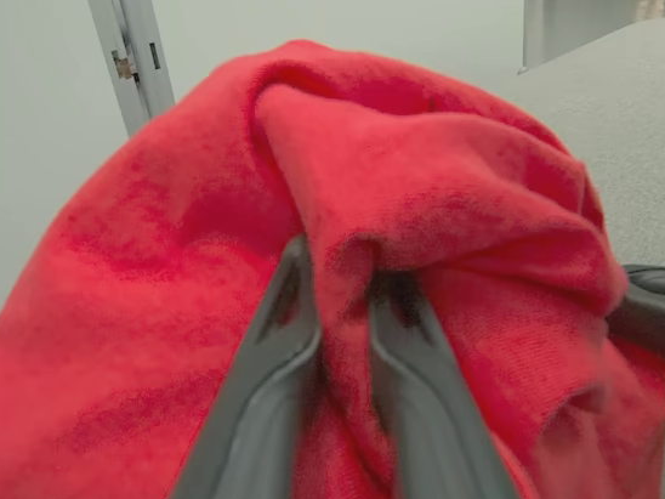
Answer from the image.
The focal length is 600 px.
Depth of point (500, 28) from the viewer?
Looking through the camera, point (500, 28) is about 1.30 meters away.

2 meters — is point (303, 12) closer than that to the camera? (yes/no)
Yes.

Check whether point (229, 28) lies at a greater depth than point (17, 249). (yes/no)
Yes.

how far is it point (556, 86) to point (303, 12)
A straight line from point (556, 86) to point (303, 12) would be 0.40 meters long.

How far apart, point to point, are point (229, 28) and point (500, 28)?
Point (229, 28) and point (500, 28) are 0.71 meters apart.

